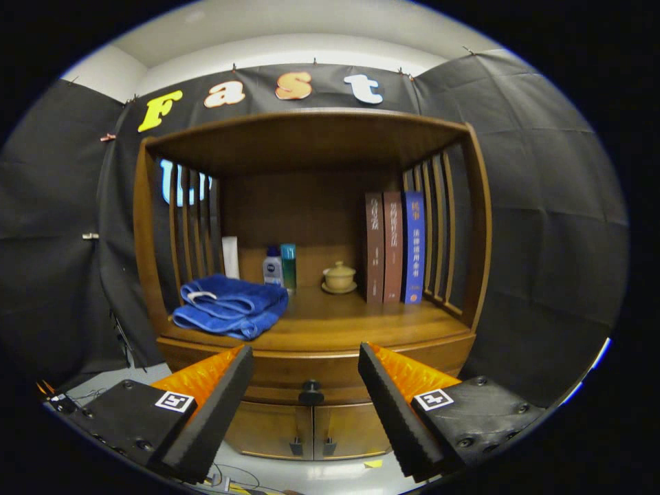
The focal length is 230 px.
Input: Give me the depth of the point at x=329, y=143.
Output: 37.8 centimeters
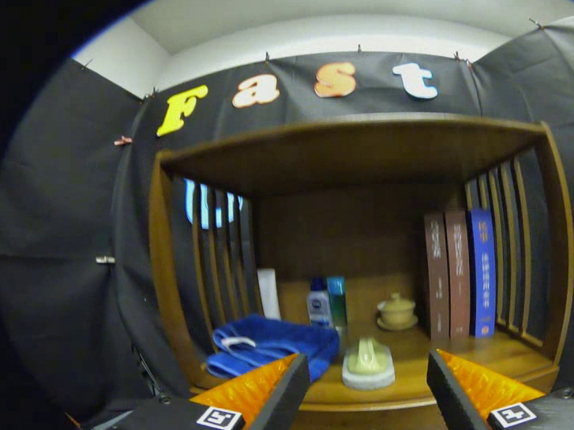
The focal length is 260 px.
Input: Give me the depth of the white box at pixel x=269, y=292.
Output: 54.8 centimeters
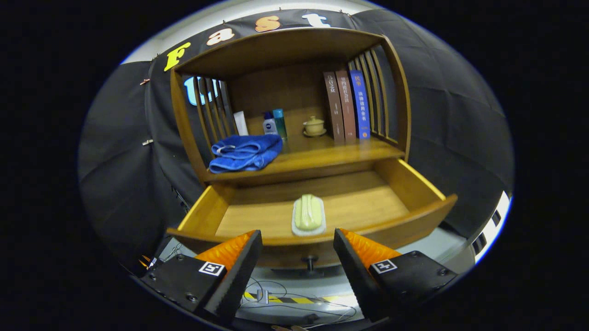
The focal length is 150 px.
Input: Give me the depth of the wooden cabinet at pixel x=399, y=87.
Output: 23.5 centimeters
